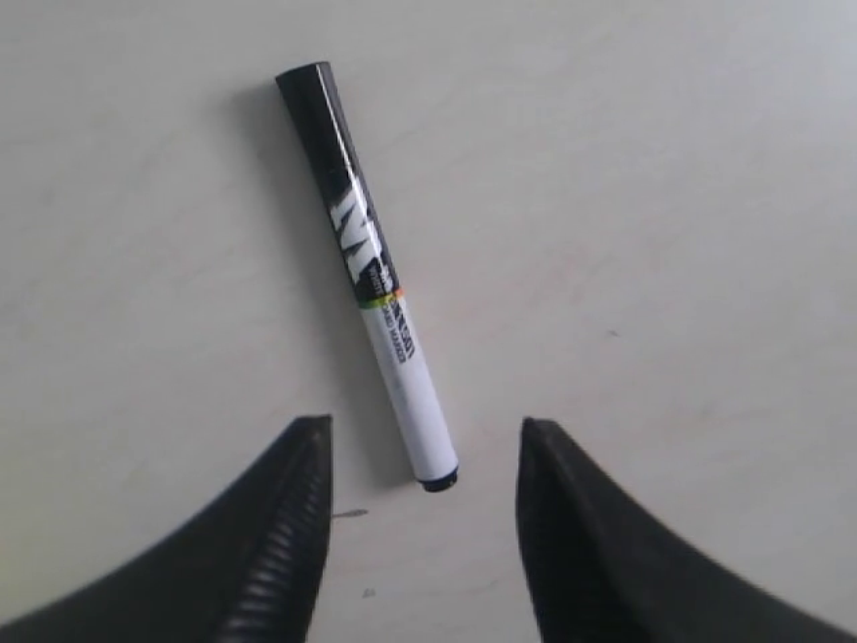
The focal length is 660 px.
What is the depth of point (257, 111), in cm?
20.5
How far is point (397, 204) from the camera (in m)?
0.22
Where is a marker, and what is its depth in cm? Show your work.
Pixel: (375, 276)
Edge pixels: (300, 67), (441, 490)
Size in pixels = sqrt((441 - 300)^2 + (490 - 67)^2) = 446 px
Physical size: about 14.3 cm
Depth = focal length * physical size / size in pixels = 660 * 14.3 / 446 = 21.2 cm
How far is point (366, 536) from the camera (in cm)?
23.8
